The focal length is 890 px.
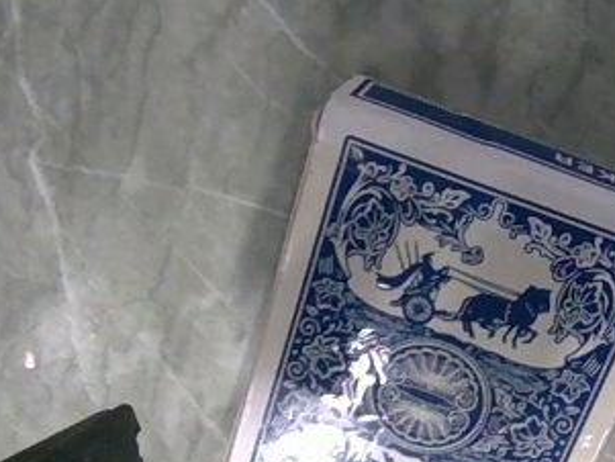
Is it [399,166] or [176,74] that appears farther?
[176,74]

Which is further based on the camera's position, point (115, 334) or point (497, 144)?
point (115, 334)

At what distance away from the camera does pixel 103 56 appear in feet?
0.581

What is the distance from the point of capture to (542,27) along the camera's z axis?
0.496ft

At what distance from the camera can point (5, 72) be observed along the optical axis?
18.4cm

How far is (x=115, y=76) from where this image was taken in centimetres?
17.7

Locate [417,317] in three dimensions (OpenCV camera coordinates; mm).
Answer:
(19, 15, 152)

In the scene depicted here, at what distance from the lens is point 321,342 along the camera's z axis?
0.521 feet

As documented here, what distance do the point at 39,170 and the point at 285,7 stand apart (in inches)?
2.44

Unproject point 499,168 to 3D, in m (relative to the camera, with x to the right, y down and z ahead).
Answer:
(0.031, -0.010, 0.142)

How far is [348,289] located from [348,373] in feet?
0.052

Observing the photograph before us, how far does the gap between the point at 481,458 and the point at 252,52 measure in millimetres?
85

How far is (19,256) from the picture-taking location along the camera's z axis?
0.195 metres

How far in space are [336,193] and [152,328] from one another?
6.1 centimetres

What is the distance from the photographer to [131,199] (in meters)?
0.184

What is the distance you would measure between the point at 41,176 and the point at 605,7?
0.374 ft

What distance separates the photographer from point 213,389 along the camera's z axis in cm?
19.1

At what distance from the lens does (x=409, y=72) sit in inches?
6.30

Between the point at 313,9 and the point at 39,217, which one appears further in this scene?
the point at 39,217

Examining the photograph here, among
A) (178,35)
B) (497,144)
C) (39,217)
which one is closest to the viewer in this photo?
(497,144)

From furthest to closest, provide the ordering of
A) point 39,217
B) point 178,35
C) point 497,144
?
point 39,217
point 178,35
point 497,144

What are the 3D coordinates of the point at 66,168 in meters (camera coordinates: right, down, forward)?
(-0.047, -0.012, 0.186)

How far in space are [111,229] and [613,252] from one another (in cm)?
10.1
